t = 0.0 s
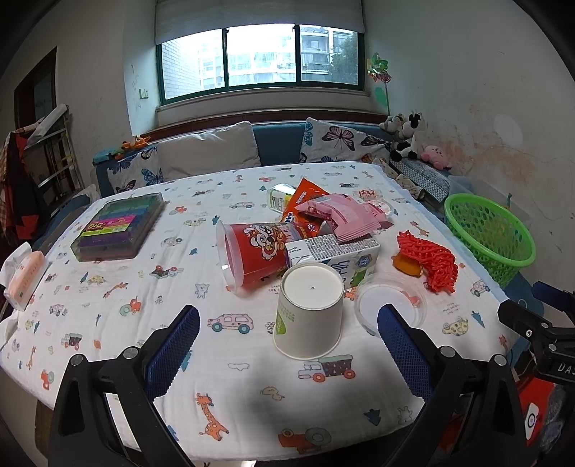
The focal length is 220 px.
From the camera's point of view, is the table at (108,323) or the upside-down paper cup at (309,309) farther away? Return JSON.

{"answer": "table"}

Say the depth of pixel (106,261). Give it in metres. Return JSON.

{"answer_m": 0.336}

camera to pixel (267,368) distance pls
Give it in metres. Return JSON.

{"answer_m": 0.199}

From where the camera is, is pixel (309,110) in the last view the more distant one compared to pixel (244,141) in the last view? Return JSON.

{"answer": true}

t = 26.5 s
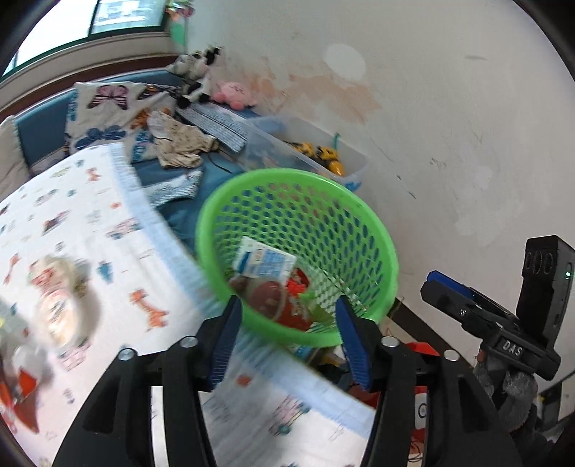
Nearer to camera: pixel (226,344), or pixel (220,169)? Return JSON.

{"answer": "pixel (226,344)"}

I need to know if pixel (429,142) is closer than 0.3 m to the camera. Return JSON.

{"answer": false}

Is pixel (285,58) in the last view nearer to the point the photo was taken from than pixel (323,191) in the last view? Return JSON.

{"answer": false}

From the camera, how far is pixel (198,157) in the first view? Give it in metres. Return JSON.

{"answer_m": 1.120}

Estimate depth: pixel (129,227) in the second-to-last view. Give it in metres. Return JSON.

{"answer_m": 0.351}

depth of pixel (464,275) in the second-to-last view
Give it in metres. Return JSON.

{"answer_m": 0.276}

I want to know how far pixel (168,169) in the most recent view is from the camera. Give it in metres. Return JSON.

{"answer_m": 0.777}

